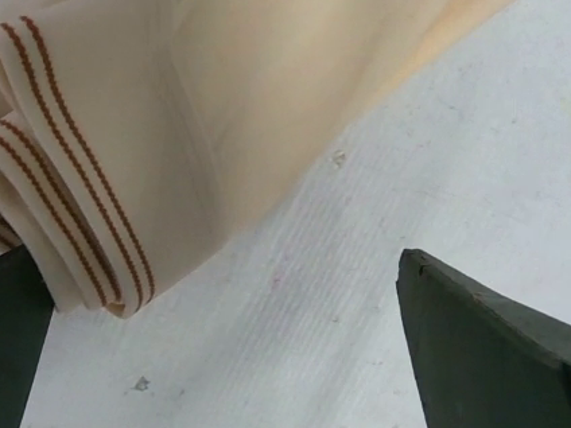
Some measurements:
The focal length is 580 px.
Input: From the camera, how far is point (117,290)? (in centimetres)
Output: Roughly 13.4 cm
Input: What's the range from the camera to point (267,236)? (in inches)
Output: Roughly 7.2 in
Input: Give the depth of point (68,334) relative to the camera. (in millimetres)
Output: Roughly 163 mm
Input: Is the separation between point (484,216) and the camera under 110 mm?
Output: Nope
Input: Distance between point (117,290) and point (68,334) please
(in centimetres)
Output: Roughly 4.1 cm
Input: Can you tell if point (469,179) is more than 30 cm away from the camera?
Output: Nope
